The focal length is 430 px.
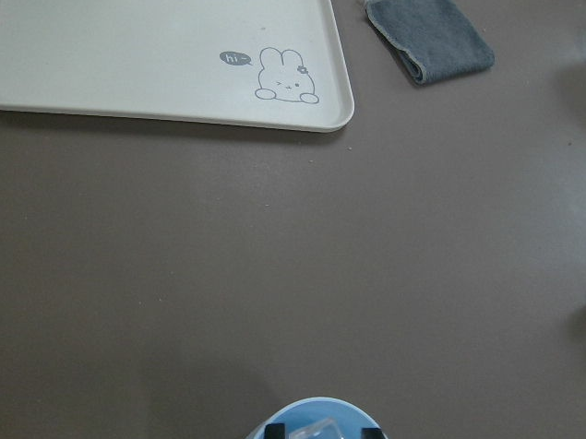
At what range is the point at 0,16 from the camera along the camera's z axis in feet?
1.094

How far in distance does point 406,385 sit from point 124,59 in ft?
1.093

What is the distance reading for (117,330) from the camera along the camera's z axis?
264mm

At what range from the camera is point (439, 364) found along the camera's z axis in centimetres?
31.7

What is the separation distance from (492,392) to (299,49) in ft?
1.116

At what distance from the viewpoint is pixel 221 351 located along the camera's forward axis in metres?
0.276

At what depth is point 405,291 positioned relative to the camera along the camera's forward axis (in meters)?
0.335

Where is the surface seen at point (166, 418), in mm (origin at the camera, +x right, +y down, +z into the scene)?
(-74, 117, 251)

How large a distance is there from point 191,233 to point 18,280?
10.8 cm

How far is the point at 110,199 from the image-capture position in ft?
0.977

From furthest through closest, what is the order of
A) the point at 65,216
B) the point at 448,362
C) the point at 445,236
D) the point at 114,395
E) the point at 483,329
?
the point at 445,236 > the point at 483,329 > the point at 448,362 > the point at 65,216 > the point at 114,395

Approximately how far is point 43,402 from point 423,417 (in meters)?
0.239

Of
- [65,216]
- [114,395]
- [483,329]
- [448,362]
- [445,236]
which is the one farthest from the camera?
[445,236]

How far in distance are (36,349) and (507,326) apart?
13.32 inches

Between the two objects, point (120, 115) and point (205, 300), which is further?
point (120, 115)

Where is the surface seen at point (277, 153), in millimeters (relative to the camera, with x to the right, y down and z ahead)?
(-13, -55, 356)

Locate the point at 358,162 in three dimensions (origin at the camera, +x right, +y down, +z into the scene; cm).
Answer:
(5.8, -5.0, 37.7)

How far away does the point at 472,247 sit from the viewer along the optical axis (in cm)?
37.4

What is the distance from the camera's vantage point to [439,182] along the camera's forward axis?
395mm

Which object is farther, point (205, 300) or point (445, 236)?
point (445, 236)

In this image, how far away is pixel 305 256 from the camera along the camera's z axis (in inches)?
12.72

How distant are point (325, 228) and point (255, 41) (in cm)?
19.4
